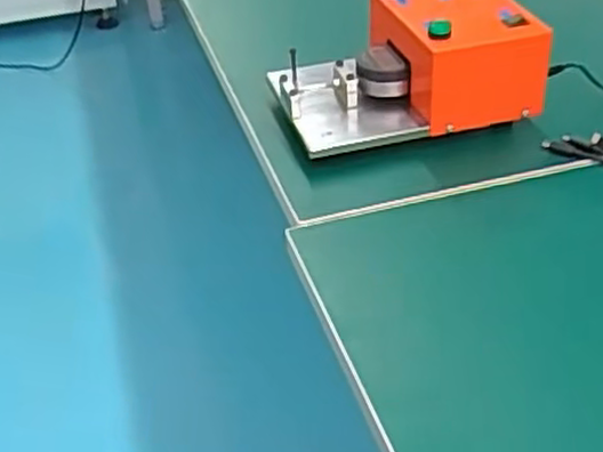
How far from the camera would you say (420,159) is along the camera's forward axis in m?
0.668

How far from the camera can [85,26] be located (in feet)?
9.066

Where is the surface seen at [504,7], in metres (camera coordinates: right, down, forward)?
(0.172, -0.184, 0.694)

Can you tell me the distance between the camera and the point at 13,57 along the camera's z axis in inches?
106.29

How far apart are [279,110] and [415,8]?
148 millimetres

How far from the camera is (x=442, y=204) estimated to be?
63.4 cm

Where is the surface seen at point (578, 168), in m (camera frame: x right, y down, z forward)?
(0.226, -0.046, 0.654)

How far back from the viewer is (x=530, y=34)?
65.1 centimetres

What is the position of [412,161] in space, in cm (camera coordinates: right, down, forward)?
(9.3, -5.3, 67.0)

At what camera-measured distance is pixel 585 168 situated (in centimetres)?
65.3

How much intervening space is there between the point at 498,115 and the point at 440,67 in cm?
6.9

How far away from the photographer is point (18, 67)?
2715mm

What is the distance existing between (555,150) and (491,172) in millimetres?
64

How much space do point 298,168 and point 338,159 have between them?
35mm

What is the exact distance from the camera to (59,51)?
2743mm

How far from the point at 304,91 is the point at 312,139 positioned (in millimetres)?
49

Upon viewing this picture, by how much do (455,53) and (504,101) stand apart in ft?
0.201

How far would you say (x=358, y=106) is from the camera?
2.341ft
